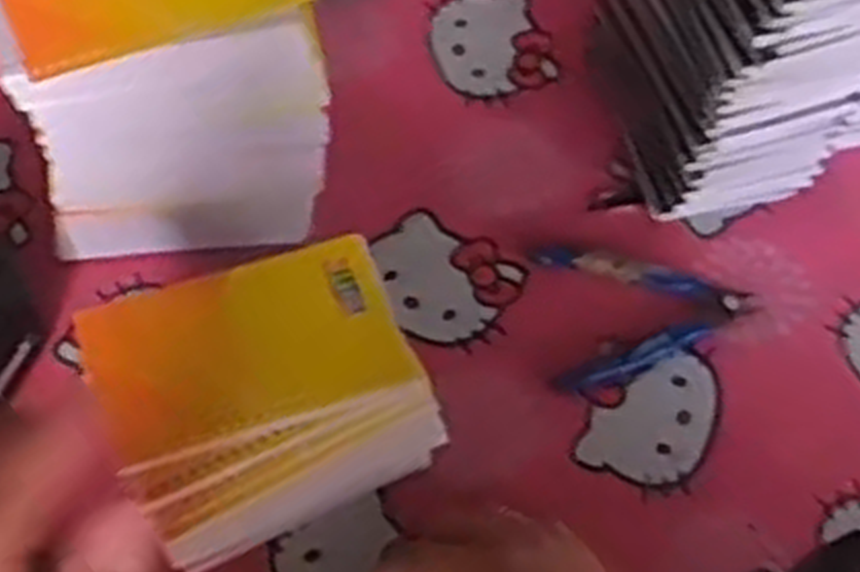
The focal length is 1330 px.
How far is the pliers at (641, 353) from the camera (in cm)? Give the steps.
Edges: (531, 253), (751, 310)
True size across the view ≈ 11.8 cm
Apparent size = √((751 - 531)² + (310 - 253)²) = 227 px
Depth = focal length × true size / apparent size = 1330 × 11.8 / 227 = 69.1 cm
